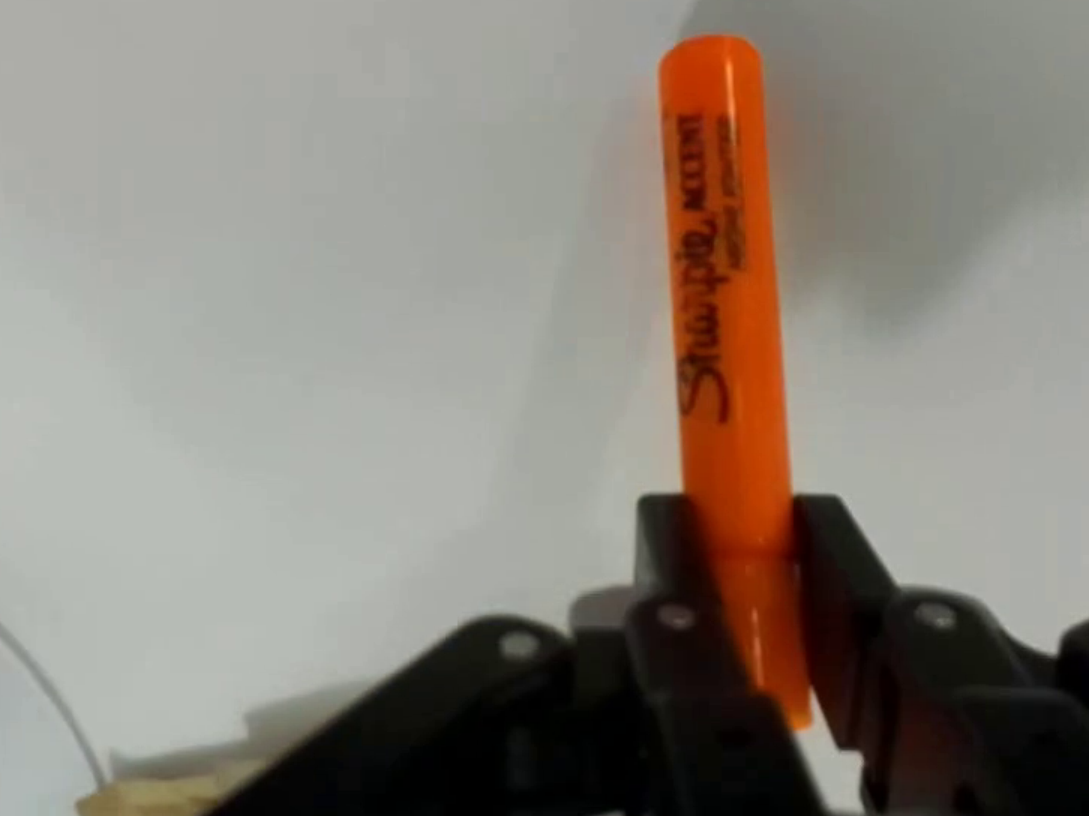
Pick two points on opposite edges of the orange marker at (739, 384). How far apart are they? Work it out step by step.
Real size ≈ 1.6 cm
Opposite edges: (676, 390), (784, 381)
Apparent size = sqrt((784 - 676)^2 + (390 - 381)^2) = 108 px
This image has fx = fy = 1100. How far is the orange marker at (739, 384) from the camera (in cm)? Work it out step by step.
Distance = focal length * real size / apparent size = 1100 * 1.6 / 108 = 16.3 cm
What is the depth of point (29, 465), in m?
0.221
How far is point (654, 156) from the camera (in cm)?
20.4
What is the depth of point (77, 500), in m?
0.222
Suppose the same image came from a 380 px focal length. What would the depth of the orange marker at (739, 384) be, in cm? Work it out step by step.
Distance = focal length * real size / apparent size = 380 * 1.6 / 108 = 5.6 cm
